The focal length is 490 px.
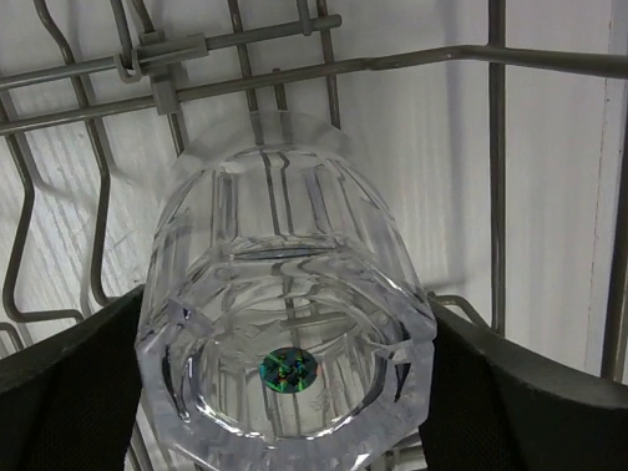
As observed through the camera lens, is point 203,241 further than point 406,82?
No

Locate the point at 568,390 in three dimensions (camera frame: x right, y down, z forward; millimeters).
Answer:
(37, 23, 73)

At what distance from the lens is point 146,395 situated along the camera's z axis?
10.2 centimetres

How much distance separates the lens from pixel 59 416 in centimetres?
8.3

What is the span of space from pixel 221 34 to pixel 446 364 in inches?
4.93

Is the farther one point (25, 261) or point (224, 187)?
point (25, 261)

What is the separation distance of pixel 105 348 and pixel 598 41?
193 millimetres

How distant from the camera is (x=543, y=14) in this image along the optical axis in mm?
175

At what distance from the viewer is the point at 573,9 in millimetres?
176

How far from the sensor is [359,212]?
0.400ft

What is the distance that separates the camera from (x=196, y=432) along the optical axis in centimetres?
10.7

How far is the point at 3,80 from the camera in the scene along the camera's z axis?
15.5cm

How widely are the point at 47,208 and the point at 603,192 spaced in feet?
0.727

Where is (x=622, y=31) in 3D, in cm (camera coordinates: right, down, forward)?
(11.2, -7.4, 18.4)

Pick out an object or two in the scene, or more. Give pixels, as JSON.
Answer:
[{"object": "clear glass", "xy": [287, 347]}]

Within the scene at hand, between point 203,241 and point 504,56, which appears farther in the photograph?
point 504,56

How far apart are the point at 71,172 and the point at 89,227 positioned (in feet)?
0.073

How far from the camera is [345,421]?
0.113m
